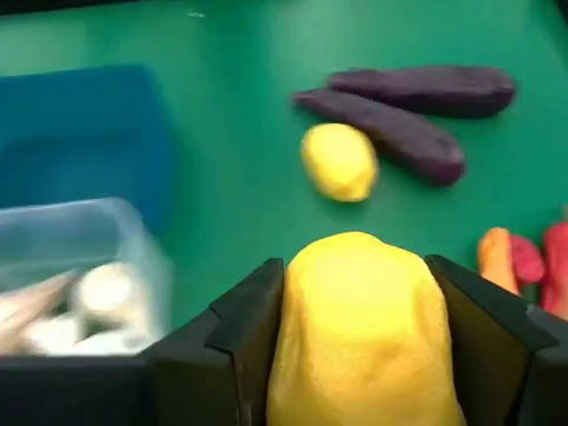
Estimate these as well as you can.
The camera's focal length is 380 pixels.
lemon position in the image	(361, 326)
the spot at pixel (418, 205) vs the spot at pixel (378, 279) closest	The spot at pixel (378, 279).
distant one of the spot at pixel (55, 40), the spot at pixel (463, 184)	The spot at pixel (55, 40).
